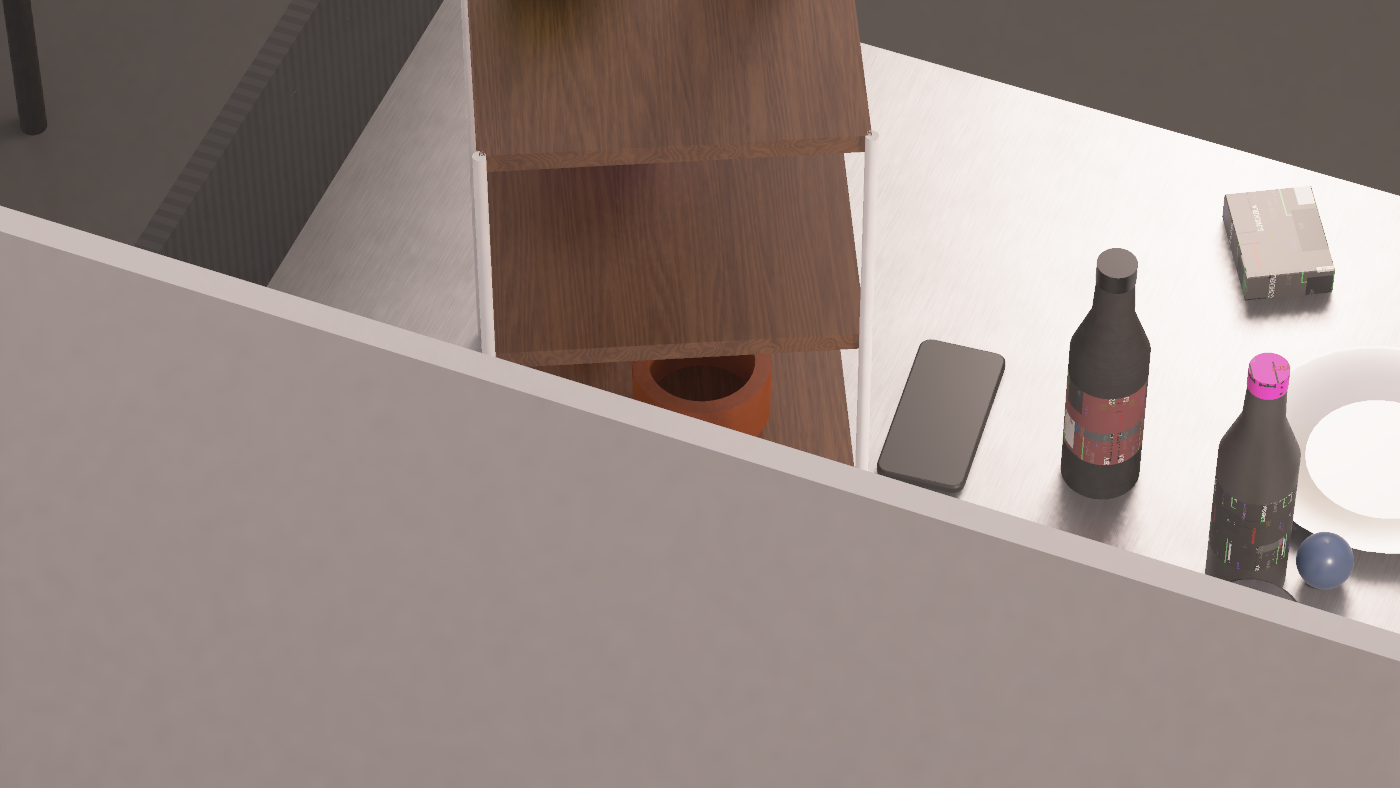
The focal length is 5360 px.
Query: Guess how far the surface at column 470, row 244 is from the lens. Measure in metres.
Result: 4.21 meters
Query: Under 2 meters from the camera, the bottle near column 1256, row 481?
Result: no
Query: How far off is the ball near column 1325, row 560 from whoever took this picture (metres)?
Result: 3.95 meters
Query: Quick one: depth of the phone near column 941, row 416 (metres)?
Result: 4.08 meters
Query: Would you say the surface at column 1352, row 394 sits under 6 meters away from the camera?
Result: yes
